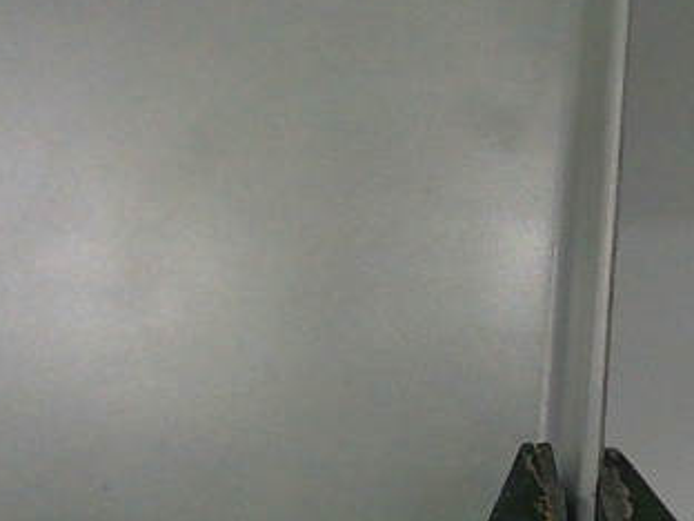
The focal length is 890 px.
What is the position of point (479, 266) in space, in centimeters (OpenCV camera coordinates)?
(1.7, 0.1, 11.6)

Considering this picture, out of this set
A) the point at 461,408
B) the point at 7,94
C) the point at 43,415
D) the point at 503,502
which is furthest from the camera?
the point at 7,94

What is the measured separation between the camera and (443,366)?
0.373 feet

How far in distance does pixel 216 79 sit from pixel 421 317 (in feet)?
0.171

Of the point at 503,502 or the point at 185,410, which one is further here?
the point at 185,410

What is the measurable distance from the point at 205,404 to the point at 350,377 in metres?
0.021

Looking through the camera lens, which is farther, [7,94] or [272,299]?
[7,94]

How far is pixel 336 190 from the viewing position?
0.127 metres

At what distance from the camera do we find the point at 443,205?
0.121m

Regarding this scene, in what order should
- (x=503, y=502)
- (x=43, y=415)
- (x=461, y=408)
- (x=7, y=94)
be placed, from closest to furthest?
(x=503, y=502)
(x=461, y=408)
(x=43, y=415)
(x=7, y=94)

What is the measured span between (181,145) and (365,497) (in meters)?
0.061

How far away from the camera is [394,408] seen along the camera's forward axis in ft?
0.376

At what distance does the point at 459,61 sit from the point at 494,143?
0.048 ft

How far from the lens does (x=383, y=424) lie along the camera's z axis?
0.114m

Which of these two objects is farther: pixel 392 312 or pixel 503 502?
pixel 392 312

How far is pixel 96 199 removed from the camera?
0.141 metres

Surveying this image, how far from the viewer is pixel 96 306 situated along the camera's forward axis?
13.5 cm

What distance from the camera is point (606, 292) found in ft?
0.352

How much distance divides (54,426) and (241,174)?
0.144 feet

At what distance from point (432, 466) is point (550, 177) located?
0.134ft

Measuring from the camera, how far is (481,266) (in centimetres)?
11.6

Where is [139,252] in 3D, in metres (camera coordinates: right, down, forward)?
(-0.030, -0.001, 0.136)

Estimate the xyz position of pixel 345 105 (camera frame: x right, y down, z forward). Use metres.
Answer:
(0.000, -0.023, 0.132)
